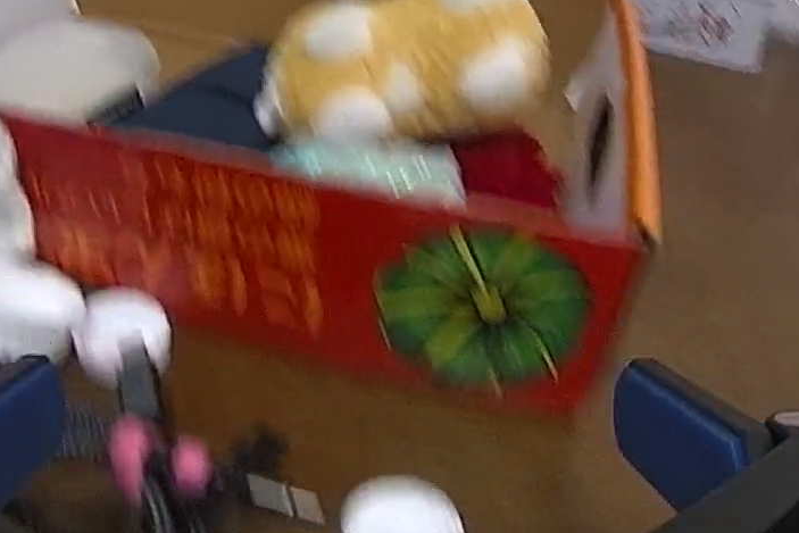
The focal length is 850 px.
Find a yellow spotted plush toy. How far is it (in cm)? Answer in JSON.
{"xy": [439, 55], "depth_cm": 28.6}
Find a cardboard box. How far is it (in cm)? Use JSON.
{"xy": [274, 259], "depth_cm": 23.9}
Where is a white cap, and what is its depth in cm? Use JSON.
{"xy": [400, 526], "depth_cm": 19.5}
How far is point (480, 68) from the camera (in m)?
0.28
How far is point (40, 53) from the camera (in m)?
0.35
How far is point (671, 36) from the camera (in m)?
0.53
